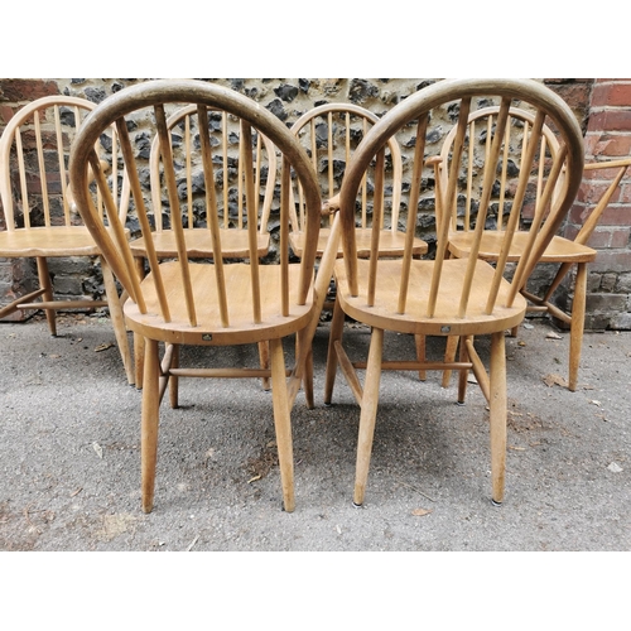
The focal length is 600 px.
dist the chair seat located at [420, 299] to the chair leg located at [369, 414], in m?
Answer: about 0.26 m
dist the surface at [33, 374] to the surface at [67, 418], in m?
Answer: about 0.33 m
dist the surface at [213, 489] to the surface at [563, 491], in m?
Answer: about 0.77 m
How far is the chair leg located at [369, 414] from where the picture was taken, in m?
Answer: about 1.23 m
